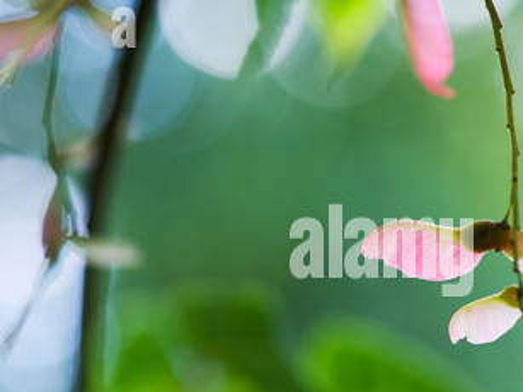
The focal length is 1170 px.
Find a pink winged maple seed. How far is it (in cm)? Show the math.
Position in the image: (423, 249)
Opposite edges: (365, 241), (481, 259)
Size in pixels = sqrt((481 - 365)**2 + (259 - 241)**2) = 117 px
True size ~ 1.6 cm
Distance from the camera = focal length * true size / size in pixels = 1170 * 1.6 / 117 = 16.0 cm
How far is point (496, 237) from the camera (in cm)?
15.8
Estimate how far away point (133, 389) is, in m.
0.284
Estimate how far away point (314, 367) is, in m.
0.314
